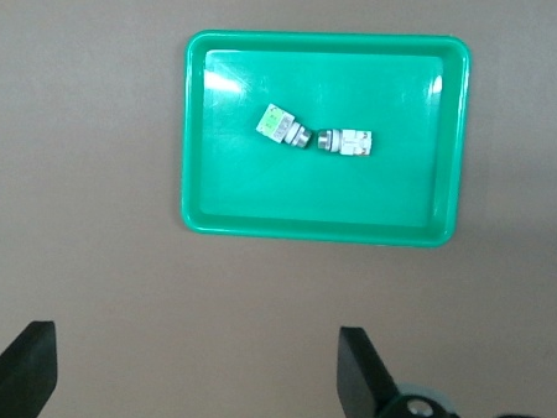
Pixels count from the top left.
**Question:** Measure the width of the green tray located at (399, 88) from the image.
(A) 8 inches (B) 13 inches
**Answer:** (B)

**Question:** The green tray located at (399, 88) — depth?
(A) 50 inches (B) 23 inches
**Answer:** (B)

